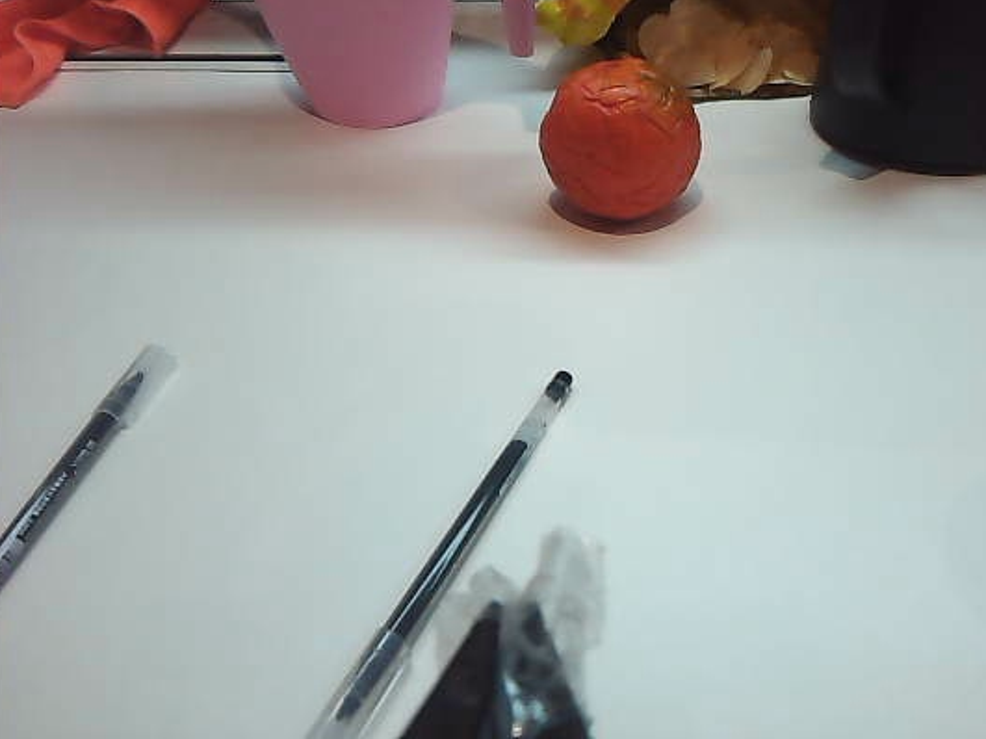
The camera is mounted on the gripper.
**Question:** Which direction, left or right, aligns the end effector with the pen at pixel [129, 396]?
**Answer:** Left.

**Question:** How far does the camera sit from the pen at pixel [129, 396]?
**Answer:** About 31.5 cm.

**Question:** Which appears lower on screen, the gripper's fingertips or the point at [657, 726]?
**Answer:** The point at [657, 726].

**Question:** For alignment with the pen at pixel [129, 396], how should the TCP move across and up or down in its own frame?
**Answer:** Left by 16.6 cm / down by 11.6 cm.

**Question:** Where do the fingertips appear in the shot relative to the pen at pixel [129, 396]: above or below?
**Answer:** Below.

